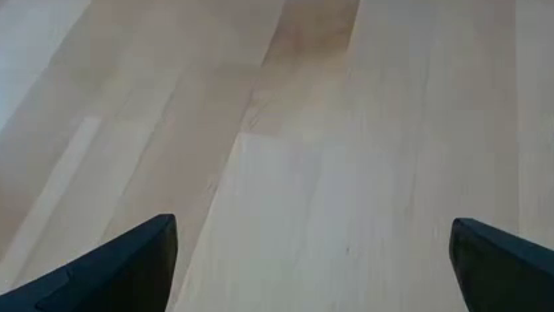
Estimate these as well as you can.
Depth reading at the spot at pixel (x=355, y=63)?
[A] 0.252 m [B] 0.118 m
A
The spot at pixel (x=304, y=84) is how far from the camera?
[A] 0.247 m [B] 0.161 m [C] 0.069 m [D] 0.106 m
A
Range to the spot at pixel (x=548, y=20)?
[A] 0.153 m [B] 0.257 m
B
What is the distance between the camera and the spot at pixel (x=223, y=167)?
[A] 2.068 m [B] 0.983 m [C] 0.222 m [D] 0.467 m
C
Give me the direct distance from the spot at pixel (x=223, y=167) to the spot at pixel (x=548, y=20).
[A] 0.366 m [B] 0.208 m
B
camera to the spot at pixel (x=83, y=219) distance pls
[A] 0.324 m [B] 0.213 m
B
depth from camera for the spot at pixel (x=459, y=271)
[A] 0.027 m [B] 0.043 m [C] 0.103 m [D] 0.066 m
C
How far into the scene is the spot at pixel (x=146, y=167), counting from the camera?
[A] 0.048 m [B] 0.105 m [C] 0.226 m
C
